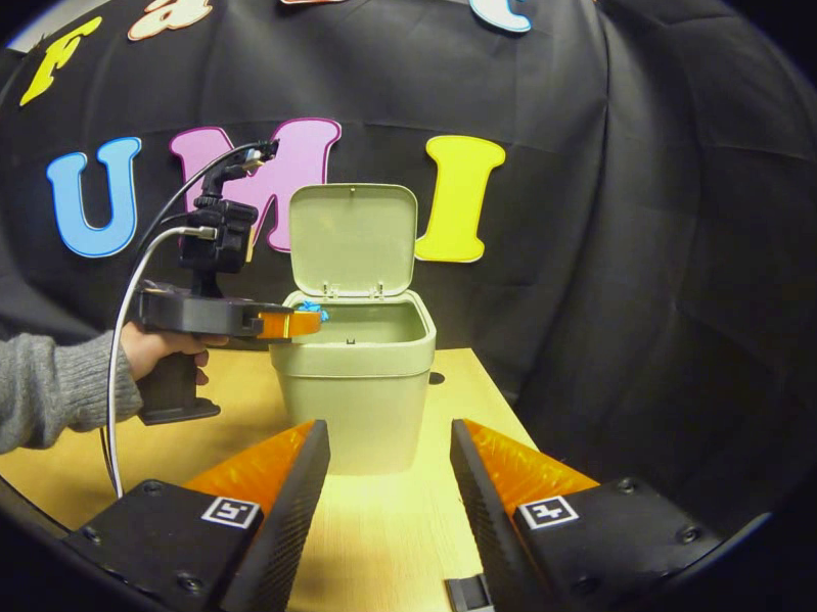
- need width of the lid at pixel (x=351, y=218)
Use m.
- 0.188m
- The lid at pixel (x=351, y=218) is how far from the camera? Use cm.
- 46.8cm
